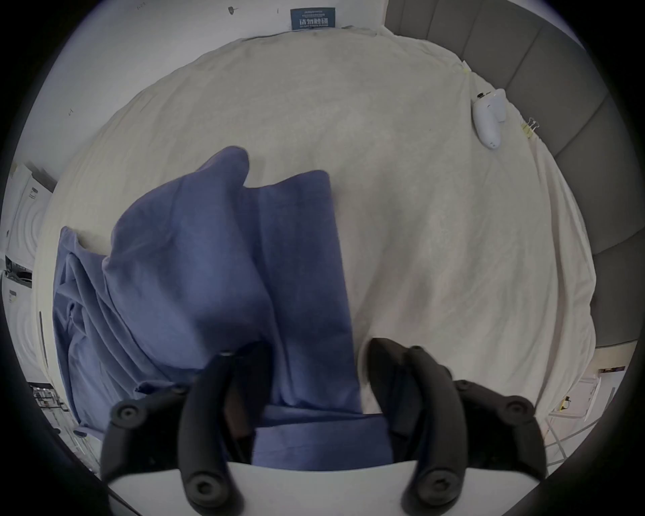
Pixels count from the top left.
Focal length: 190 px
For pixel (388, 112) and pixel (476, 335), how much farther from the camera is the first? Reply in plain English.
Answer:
Relative to the camera, pixel (388, 112) is deeper than pixel (476, 335) by 0.04 m.
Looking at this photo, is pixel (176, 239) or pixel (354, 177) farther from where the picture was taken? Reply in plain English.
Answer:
Between pixel (176, 239) and pixel (354, 177), the greater distance from the camera belongs to pixel (354, 177).
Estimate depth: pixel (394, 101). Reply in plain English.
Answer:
Pixel (394, 101) has a depth from the camera of 0.14 m.
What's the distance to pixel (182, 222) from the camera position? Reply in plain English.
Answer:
Pixel (182, 222) has a depth from the camera of 0.09 m.
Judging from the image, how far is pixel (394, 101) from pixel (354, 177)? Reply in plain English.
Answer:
The straight-line distance between pixel (394, 101) and pixel (354, 177) is 0.12 m.
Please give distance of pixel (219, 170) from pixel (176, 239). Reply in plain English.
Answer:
The 3D distance between pixel (219, 170) and pixel (176, 239) comes to 0.05 m.
